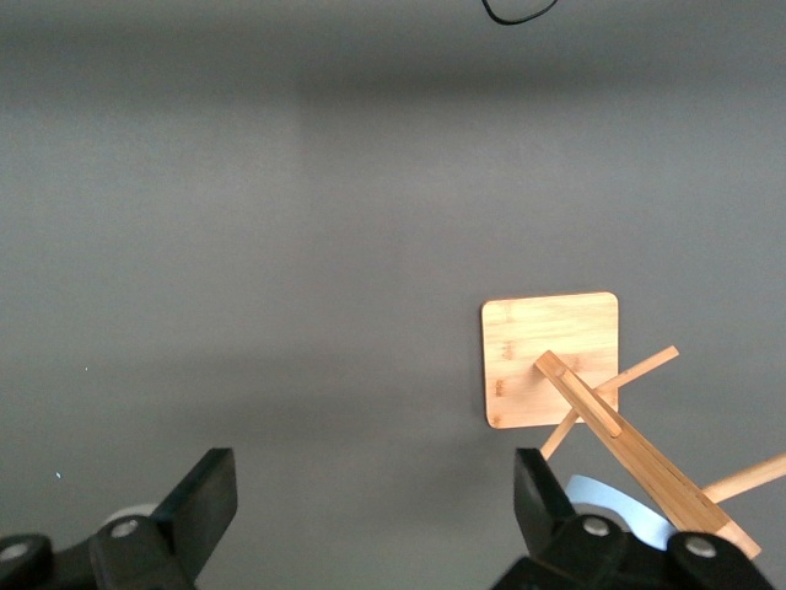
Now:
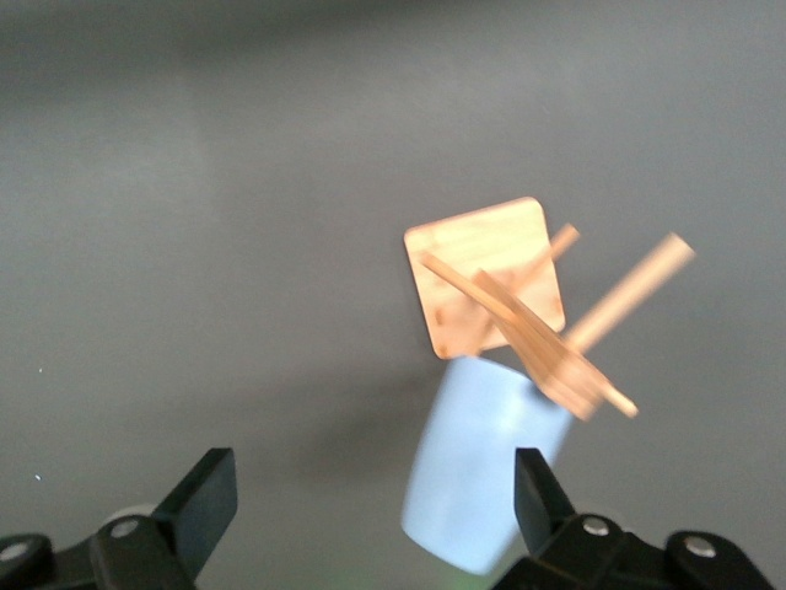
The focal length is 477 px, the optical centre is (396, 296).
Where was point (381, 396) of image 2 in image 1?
[425, 453]
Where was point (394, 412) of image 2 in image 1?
[435, 470]
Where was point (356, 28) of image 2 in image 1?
[476, 99]
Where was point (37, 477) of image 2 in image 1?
[57, 475]
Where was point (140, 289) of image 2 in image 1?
[206, 307]
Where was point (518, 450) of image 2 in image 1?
on the gripper
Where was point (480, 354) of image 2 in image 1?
[530, 429]
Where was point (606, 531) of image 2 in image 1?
on the gripper
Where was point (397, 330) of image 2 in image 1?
[454, 392]
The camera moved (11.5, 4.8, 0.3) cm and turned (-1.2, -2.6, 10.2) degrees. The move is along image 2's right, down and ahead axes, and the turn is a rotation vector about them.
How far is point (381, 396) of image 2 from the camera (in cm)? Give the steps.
In image 1: (425, 453)
Lens distortion: small
Without the rotation = (425, 453) rotated by (1.2, 2.6, -10.2) degrees = (473, 433)
Disparity in x = 473 - 381 = 92 px
Pixels from centre = 473 - 396 = 77 px
Depth = (focal length * move right - pixels from centre * move ahead) / disparity = (477 * 11.5 - 77 * 0.3) / 92 = (5485.5 - 23.1) / 92 = 5462.4 / 92 = 59.4 cm
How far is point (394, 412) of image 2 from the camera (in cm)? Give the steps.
In image 1: (435, 470)
Lens distortion: small
Without the rotation = (435, 470) rotated by (1.2, 2.6, -10.2) degrees = (486, 448)
Disparity in x = 486 - 394 = 92 px
Pixels from centre = 486 - 396 = 90 px
Depth = (focal length * move right - pixels from centre * move ahead) / disparity = (477 * 11.5 - 90 * 0.3) / 92 = (5485.5 - 27) / 92 = 5458.5 / 92 = 59.3 cm
